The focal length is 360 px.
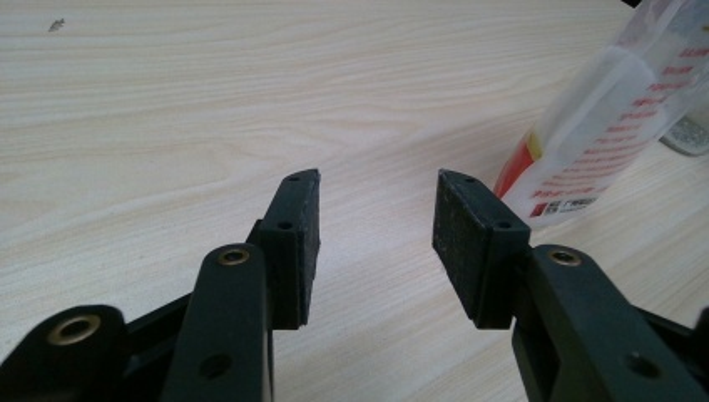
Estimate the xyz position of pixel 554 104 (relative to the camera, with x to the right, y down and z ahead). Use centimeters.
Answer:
(7.9, -3.8, 14.2)

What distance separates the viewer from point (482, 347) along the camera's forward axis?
0.16m

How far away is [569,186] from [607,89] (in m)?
0.06

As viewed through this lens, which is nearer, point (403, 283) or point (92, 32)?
point (403, 283)

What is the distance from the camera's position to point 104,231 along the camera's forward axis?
0.15 metres

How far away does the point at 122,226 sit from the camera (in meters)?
0.15

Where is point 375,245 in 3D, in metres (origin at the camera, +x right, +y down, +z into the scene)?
(0.010, 0.021, 0.177)

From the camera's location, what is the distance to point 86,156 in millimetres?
172

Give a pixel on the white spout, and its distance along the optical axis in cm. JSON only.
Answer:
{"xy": [604, 126], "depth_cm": 13.2}

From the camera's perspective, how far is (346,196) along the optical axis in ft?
0.63

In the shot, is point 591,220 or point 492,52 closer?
point 591,220

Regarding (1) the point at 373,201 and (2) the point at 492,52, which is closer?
(1) the point at 373,201

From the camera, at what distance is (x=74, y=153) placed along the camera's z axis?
0.17 metres

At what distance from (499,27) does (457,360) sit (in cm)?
35.0

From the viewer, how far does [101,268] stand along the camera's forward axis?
0.14 metres

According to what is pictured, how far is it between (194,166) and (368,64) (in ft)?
0.51

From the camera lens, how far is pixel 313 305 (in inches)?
5.96

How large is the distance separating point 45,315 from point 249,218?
0.08 metres
